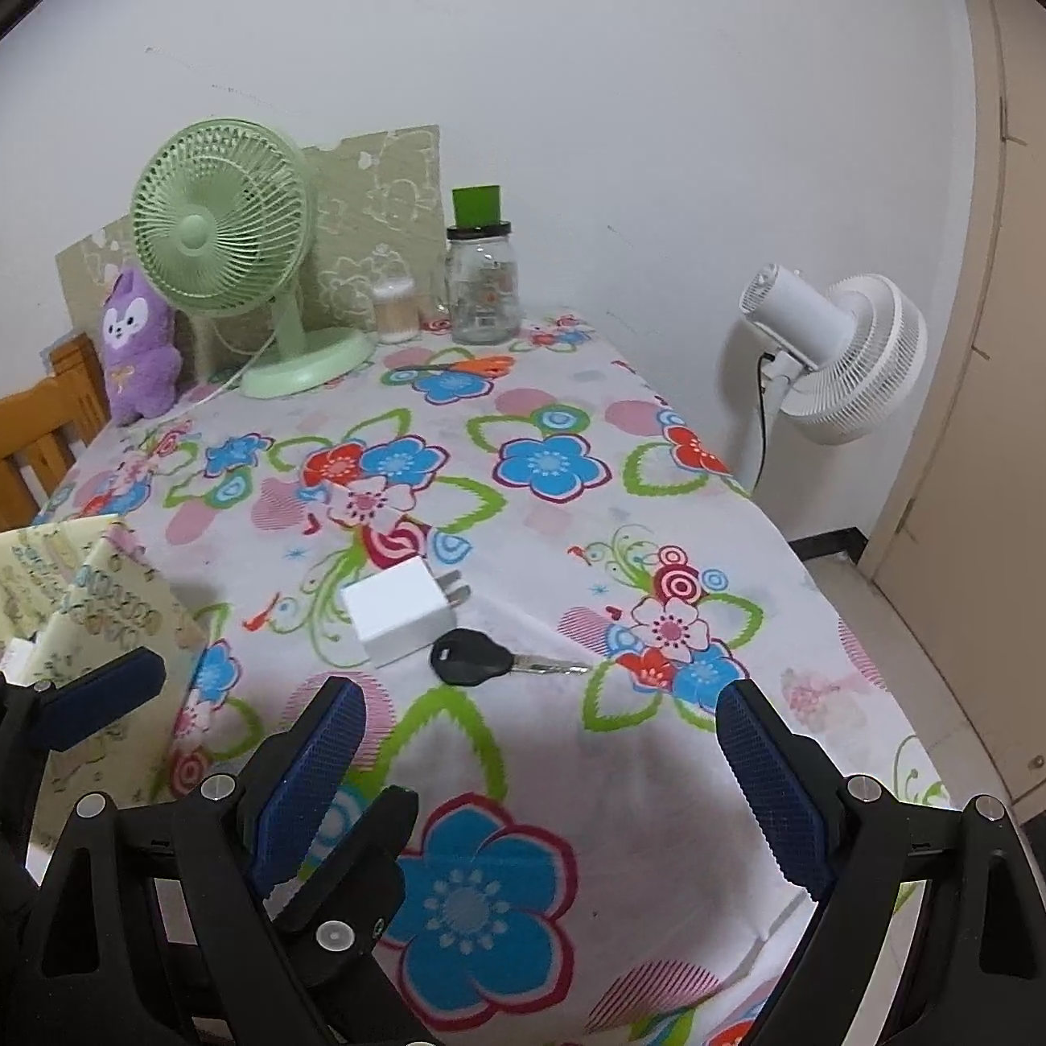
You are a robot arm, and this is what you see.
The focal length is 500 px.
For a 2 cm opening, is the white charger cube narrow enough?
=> Nope
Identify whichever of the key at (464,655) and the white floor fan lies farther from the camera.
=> The white floor fan
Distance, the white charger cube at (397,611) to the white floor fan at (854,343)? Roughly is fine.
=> About 66 cm
